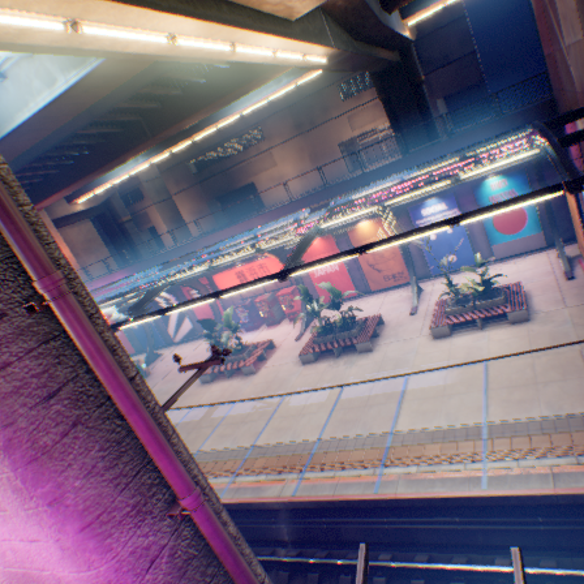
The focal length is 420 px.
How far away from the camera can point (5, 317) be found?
3.87 metres

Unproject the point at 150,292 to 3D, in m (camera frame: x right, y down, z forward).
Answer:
(-5.29, 0.01, 16.72)

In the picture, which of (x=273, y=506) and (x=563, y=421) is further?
(x=273, y=506)

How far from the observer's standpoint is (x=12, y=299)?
12.9 ft

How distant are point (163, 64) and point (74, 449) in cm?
2089

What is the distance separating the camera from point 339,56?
17497 millimetres

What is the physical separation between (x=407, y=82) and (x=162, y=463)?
30.1 m

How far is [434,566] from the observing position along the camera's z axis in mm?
10029

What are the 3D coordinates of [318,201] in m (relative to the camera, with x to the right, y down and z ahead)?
(1.72, -5.42, 24.71)

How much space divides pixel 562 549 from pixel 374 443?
5697mm

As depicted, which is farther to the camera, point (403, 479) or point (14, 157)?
point (14, 157)

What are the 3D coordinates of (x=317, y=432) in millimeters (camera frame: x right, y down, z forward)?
(1038, 5193, 15631)

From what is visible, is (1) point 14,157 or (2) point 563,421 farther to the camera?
(1) point 14,157

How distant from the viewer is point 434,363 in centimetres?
1607

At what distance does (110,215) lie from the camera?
44.8 meters

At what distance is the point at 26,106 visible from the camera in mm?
14730

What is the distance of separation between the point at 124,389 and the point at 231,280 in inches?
1011

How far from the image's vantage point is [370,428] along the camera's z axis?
14375mm

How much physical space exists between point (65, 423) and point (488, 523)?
1045 centimetres

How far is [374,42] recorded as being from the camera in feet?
68.0

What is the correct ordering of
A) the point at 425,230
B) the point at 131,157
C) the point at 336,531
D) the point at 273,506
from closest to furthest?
the point at 425,230 → the point at 336,531 → the point at 273,506 → the point at 131,157

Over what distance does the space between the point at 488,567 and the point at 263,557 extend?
21.4 feet

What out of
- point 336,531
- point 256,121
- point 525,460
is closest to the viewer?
point 525,460
